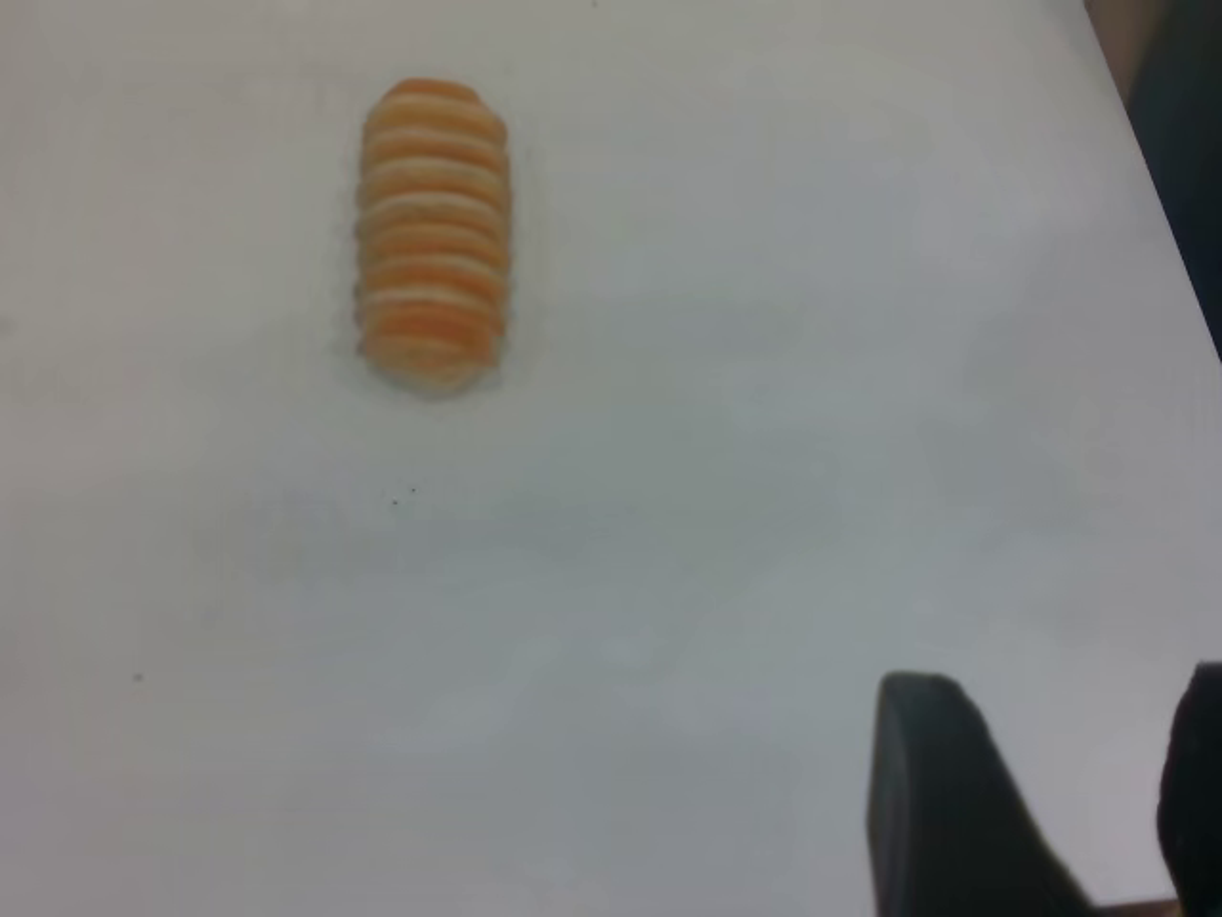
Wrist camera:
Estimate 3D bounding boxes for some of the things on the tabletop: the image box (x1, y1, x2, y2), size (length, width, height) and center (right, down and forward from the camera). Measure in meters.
orange ridged bread roll: [357, 78, 510, 392], [0.136, 0.060, 0.044], [-0.073, -0.091, 0.488] m

